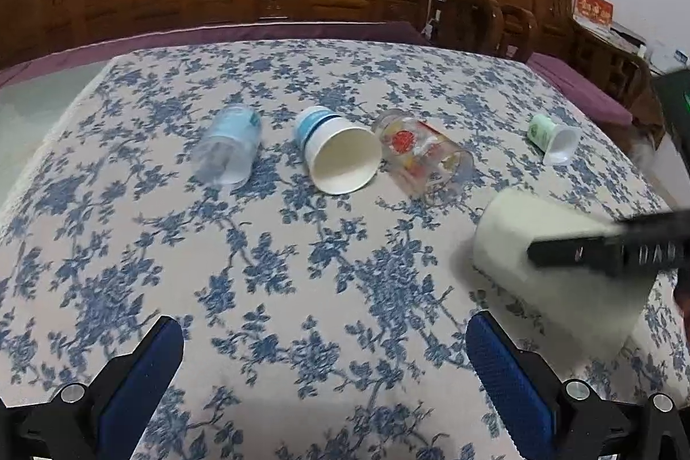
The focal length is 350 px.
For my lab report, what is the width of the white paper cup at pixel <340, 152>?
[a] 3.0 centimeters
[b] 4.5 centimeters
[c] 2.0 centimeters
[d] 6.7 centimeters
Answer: d
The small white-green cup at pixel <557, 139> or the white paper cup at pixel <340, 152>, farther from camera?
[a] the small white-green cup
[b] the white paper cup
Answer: a
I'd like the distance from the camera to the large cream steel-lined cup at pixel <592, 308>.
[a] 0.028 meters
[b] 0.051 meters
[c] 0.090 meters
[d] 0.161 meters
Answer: d
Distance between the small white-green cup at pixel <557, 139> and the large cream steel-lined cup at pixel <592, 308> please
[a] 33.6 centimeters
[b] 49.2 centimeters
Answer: a
